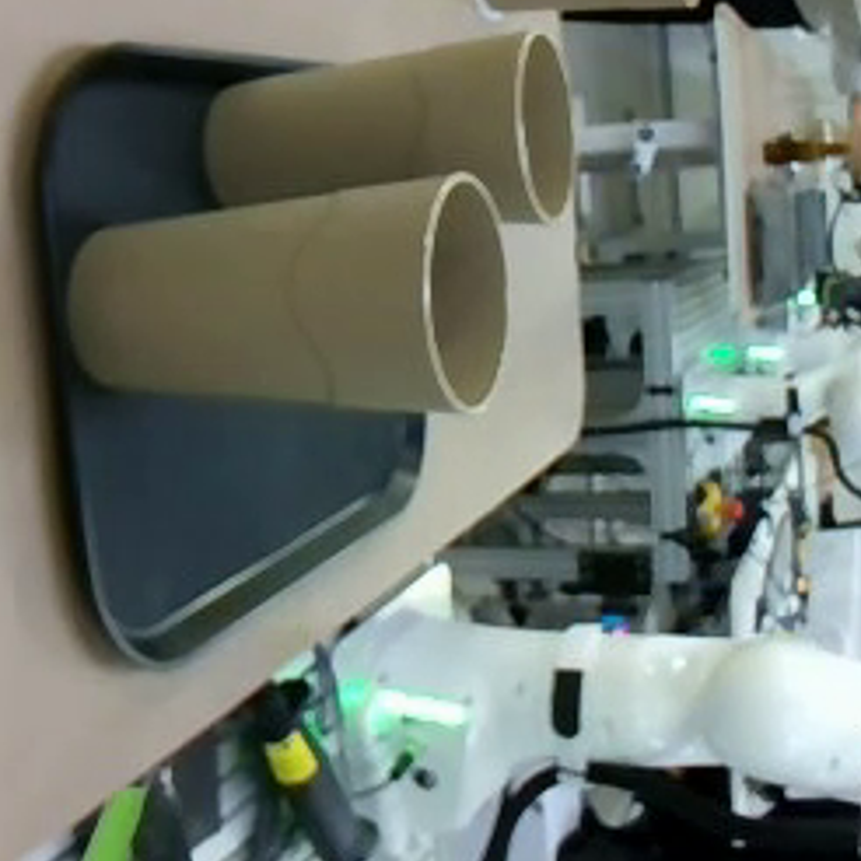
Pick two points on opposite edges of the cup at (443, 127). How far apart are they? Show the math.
True size ≈ 17.0 cm
Endpoints: (208, 127), (572, 127)
Apparent size = 572 - 208 = 364 px
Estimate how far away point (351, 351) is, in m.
0.429
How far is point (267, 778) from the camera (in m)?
0.900
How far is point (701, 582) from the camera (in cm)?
267.2
